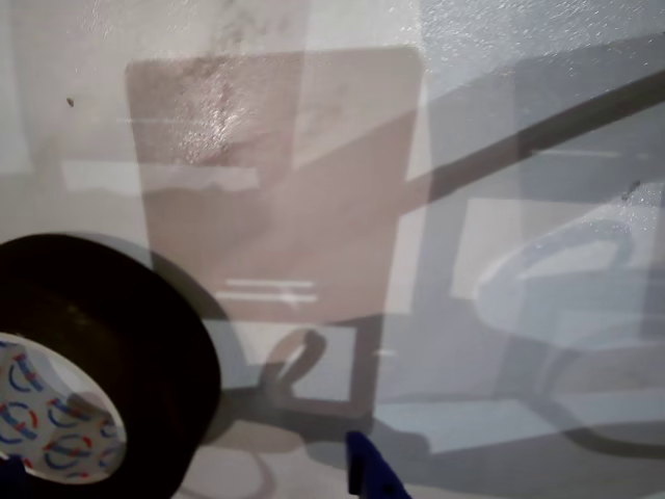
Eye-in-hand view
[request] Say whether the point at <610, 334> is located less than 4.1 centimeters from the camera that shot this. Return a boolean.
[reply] false
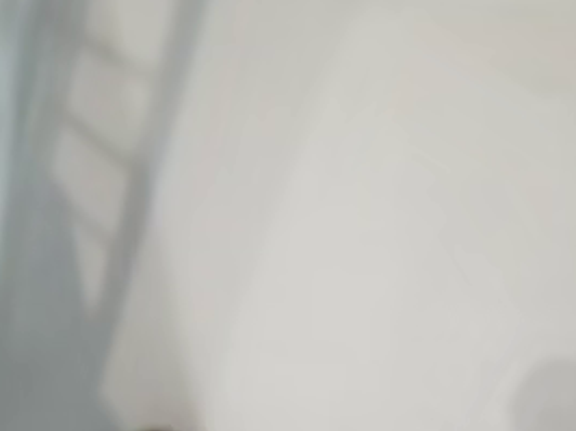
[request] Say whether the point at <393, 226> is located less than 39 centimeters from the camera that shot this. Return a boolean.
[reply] true
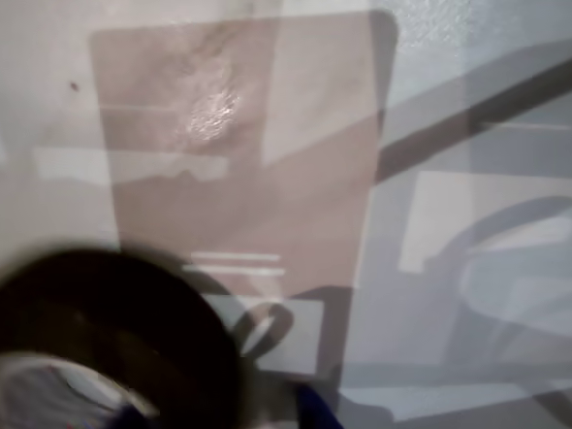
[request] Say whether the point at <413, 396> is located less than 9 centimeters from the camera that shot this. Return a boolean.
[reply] false
